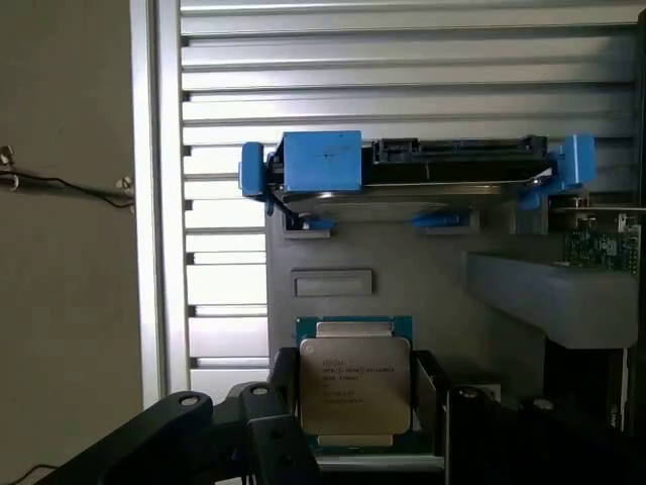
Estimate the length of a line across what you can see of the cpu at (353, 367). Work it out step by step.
Actual span ≈ 4.3 cm
Endpoints: (353, 317), (353, 446)
Span in the image = 446 - 317 = 129 px
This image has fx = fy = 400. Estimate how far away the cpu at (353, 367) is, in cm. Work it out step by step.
Depth = focal length · actual span / span in the image = 400 · 4.3 / 129 = 13.3 cm
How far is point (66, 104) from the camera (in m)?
1.101
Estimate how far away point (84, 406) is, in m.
1.134
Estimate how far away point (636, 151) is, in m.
0.273
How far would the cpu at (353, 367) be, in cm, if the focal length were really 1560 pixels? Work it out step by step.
Depth = focal length · actual span / span in the image = 1560 · 4.3 / 129 = 52.0 cm
